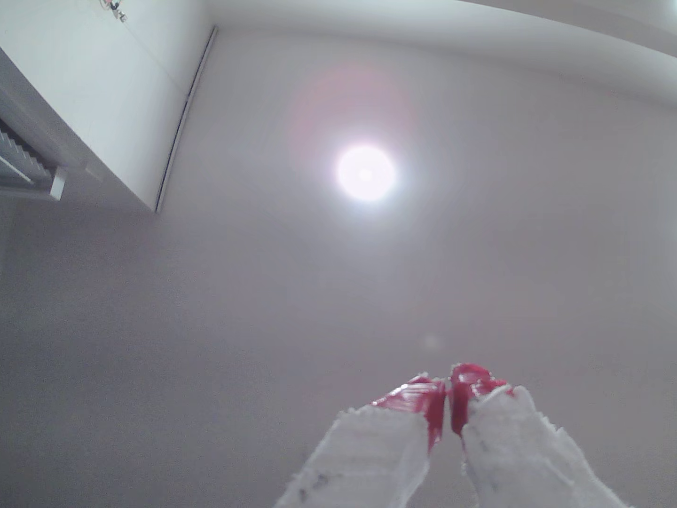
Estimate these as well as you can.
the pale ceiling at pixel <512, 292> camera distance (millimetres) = 499
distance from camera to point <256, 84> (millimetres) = 542
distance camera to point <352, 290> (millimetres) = 500
